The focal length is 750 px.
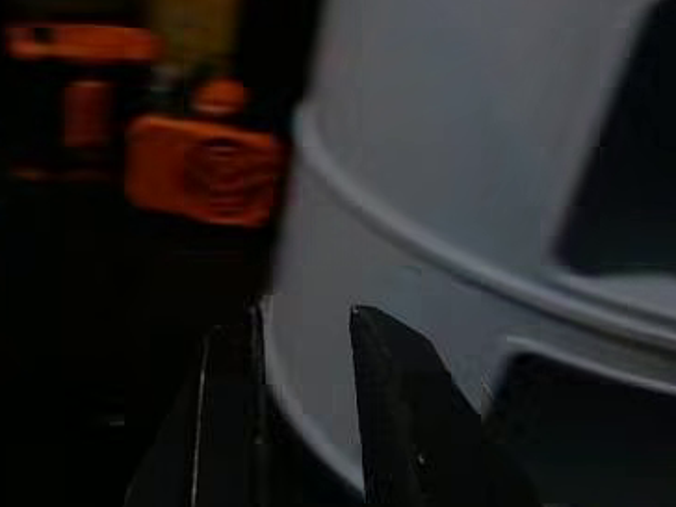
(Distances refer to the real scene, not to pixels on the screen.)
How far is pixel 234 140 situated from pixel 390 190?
184mm

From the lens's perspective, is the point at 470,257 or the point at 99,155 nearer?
the point at 470,257

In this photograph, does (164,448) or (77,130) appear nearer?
(164,448)

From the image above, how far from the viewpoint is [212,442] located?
0.077m

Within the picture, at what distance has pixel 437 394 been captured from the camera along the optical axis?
0.086 m

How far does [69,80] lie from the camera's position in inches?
15.93

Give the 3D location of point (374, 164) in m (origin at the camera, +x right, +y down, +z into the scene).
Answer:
(0.011, -0.028, 0.235)

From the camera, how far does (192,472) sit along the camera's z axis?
0.073 metres

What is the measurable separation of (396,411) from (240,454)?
1.8 cm

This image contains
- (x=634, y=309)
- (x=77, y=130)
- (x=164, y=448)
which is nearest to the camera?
(x=164, y=448)

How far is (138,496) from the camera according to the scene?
71 millimetres

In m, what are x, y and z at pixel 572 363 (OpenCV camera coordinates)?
(0.061, 0.028, 0.207)

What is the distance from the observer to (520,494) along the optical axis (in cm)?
7.7

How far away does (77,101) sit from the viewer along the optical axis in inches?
16.12

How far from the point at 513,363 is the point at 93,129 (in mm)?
292

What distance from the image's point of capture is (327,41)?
261 mm

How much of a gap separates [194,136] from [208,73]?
11.8cm

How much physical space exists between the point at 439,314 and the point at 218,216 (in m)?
0.215

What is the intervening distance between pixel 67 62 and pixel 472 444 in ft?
1.248

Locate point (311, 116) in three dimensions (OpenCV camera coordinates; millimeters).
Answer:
(-10, -50, 271)

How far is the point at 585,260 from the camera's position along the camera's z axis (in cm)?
20.6

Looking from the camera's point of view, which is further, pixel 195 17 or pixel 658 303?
pixel 195 17

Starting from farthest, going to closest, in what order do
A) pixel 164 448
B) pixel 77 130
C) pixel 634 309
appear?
pixel 77 130 > pixel 634 309 > pixel 164 448
